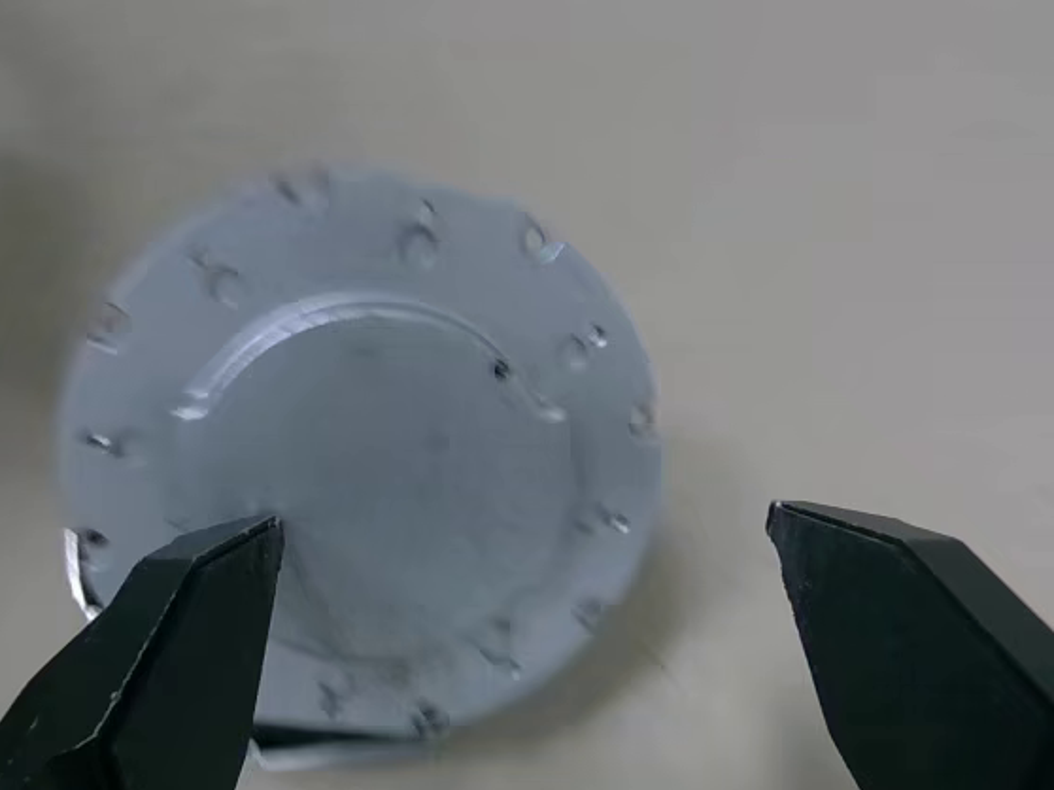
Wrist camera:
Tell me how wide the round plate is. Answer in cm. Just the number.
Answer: 9
